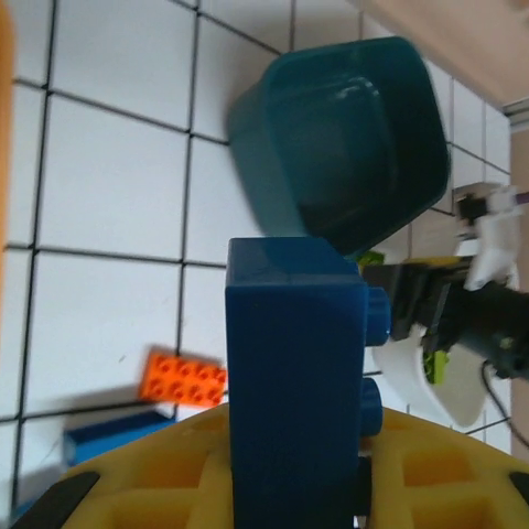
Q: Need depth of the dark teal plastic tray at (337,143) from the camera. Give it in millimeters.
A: 441 mm from the camera.
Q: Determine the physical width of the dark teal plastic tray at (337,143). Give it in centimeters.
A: Approximately 16.4 cm.
